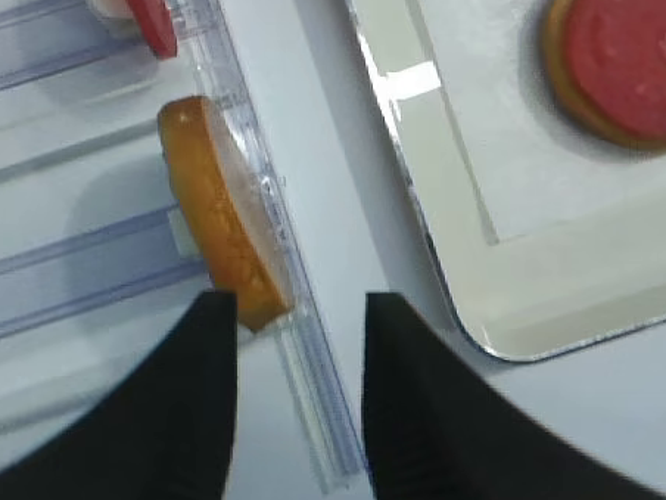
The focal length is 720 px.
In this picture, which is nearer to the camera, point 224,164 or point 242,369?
point 224,164

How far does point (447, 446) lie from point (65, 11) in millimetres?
316

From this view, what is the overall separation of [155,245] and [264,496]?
0.404 feet

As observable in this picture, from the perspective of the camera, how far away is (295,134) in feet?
1.093

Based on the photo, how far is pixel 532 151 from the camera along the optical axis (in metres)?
0.333

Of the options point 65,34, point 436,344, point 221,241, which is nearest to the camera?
point 436,344

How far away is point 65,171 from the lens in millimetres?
331

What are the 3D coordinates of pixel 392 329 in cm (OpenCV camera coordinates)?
(0.8, 1.1, 10.3)

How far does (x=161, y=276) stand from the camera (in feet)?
1.095

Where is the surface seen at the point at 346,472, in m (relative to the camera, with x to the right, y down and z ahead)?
(0.006, 0.099, 0.339)

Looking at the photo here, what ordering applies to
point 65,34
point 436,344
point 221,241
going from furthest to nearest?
point 65,34 → point 221,241 → point 436,344

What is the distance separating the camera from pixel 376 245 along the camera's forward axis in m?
0.336

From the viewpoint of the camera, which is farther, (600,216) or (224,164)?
(600,216)

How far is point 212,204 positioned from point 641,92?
0.193 metres

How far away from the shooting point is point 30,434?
0.335 metres

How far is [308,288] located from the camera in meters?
0.334

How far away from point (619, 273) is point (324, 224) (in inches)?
5.29

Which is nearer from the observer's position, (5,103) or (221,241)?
(221,241)

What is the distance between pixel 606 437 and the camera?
13.42 inches

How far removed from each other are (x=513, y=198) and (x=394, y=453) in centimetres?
25.2

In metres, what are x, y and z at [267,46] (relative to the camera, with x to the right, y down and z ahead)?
(-0.031, -0.095, 0.331)

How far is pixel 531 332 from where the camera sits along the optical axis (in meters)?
0.337

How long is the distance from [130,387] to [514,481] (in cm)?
4.5
